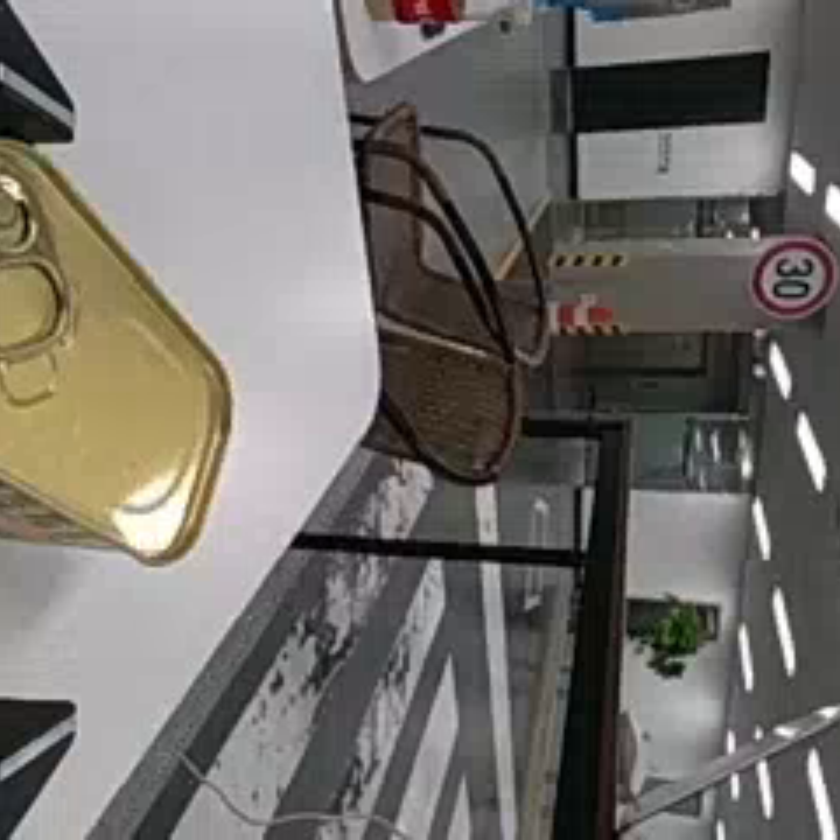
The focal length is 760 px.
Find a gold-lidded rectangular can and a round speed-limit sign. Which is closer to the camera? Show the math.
Gold-lidded rectangular can: at (19, 386), depth: about 14.2 cm
Round speed-limit sign: at (792, 288), depth: about 416.9 cm
Compare the depths: 14.2 < 416.9
Closer: gold-lidded rectangular can
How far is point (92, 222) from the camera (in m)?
0.16
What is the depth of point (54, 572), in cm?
21.3
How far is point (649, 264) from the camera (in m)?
6.01
